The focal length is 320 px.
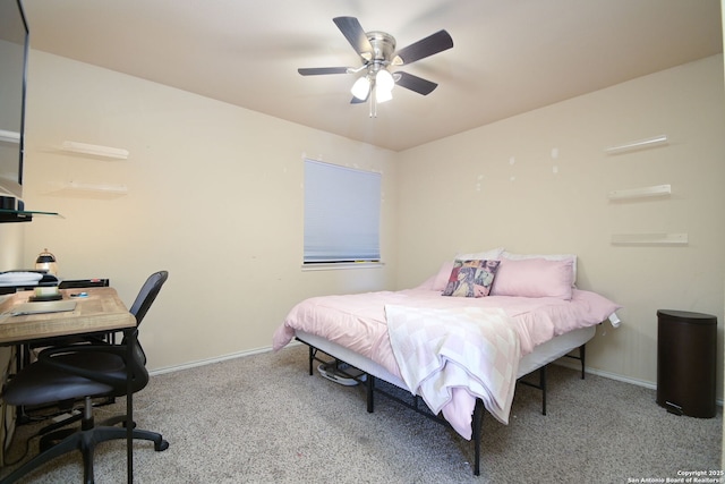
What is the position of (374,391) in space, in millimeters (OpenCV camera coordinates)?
(81, 1012, 2191)

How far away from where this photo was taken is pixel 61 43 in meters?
2.22

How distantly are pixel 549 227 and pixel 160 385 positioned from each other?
3621 millimetres

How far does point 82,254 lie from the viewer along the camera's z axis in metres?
2.45

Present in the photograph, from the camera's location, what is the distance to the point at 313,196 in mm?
3742

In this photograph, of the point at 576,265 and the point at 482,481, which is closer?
the point at 482,481

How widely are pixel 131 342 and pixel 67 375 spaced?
323 mm

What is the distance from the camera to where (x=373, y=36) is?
2.02 m

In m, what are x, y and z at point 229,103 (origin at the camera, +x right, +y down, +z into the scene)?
(-1.28, -1.33, 3.12)

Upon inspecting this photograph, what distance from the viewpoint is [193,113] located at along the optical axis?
2.93 m

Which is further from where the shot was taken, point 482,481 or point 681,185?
point 681,185

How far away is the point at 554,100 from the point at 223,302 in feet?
11.9

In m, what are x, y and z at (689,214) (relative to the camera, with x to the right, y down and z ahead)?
(2.40, -0.20, 2.38)

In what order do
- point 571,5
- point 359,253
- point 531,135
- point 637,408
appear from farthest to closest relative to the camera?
point 359,253 → point 531,135 → point 637,408 → point 571,5

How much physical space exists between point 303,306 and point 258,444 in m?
0.97

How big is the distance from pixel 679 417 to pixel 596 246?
4.30ft

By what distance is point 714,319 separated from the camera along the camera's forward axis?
6.77 feet

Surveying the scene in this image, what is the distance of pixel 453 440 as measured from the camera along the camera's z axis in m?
1.82

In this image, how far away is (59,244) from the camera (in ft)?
7.80

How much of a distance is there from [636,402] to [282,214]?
3.36 metres

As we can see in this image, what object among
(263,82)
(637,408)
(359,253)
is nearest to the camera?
(637,408)

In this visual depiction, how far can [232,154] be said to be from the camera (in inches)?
125

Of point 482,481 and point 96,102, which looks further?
point 96,102
